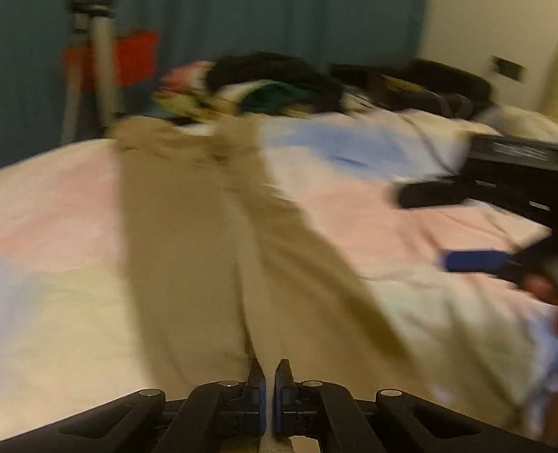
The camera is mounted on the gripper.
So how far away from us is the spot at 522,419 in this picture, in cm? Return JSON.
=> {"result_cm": 20.9}
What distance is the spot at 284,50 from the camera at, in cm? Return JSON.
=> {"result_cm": 165.0}
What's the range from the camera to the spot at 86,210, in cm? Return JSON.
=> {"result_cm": 42.5}
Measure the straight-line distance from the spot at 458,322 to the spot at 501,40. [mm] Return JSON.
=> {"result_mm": 1894}
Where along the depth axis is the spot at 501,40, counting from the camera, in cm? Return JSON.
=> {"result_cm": 144.9}
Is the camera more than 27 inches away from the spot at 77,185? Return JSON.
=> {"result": false}
